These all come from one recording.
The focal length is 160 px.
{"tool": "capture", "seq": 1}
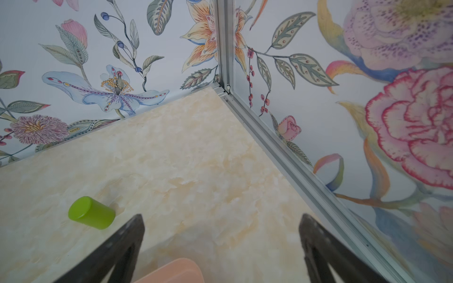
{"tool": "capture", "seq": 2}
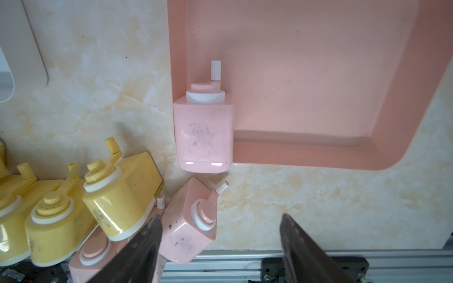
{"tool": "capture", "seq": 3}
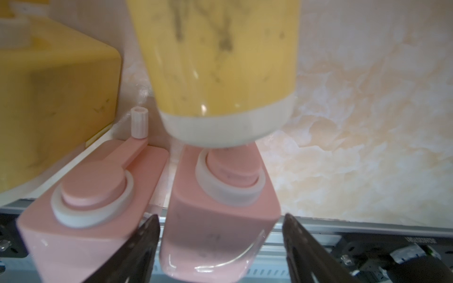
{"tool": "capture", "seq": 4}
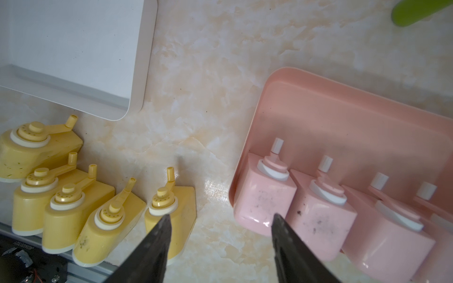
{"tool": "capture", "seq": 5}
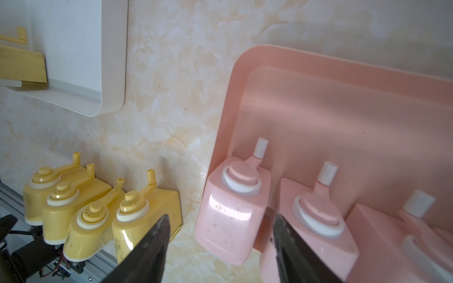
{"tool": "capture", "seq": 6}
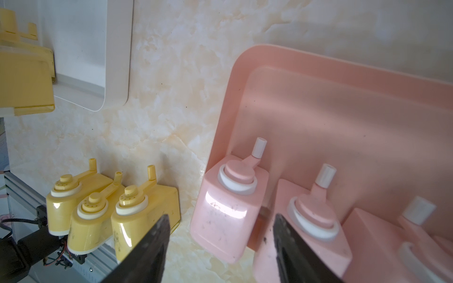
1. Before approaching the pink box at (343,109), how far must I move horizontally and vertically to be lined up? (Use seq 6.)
0.117 m right / 0.040 m up.
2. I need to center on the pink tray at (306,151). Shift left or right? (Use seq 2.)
Right.
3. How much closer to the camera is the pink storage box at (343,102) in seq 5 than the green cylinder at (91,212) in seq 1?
0.064 m.
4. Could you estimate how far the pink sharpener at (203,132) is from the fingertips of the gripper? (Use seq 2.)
0.069 m.
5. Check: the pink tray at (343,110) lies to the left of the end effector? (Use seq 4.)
No.
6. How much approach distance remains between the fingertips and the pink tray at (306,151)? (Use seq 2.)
0.120 m.
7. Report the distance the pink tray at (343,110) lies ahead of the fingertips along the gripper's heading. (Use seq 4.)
0.146 m.
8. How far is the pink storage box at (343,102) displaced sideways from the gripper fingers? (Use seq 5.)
0.118 m right.
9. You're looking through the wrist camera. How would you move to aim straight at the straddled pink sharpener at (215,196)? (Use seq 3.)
0.003 m left / 0.035 m up.
